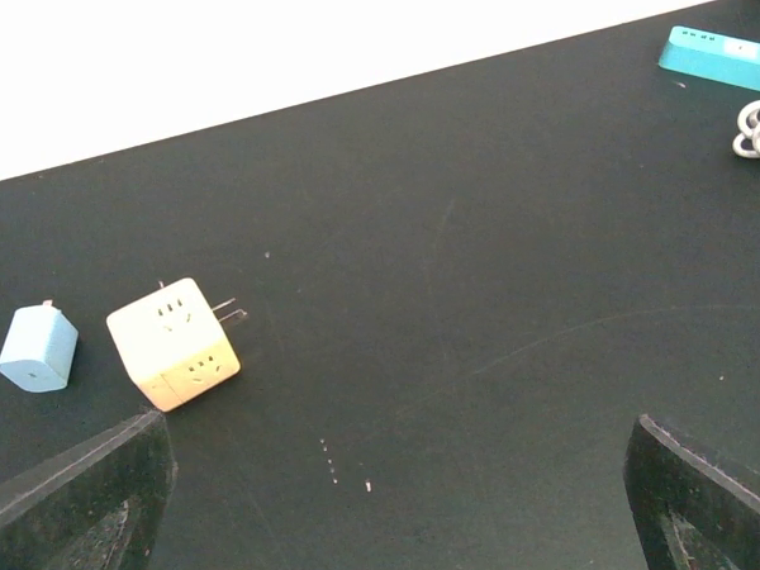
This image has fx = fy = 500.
To grab the pale blue adapter at pixel (x=36, y=357), do I steer left or right?
left

how far is the plug at pixel (x=174, y=347) off the gripper centerline, left or right? Use centimetres. Roughly is fine.
left by 14

I want to know how far the plug at pixel (x=174, y=347) is from the camera. Use centimetres. Roughly is fine.
30

